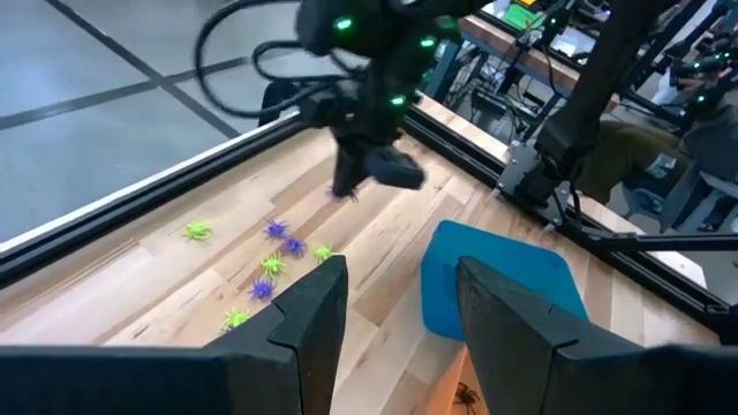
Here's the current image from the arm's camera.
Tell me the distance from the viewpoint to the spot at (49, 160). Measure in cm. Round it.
roughly 143 cm
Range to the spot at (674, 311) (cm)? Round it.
roughly 61 cm
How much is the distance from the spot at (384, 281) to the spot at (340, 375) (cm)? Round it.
roughly 13 cm
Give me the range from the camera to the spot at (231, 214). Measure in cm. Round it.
roughly 44 cm
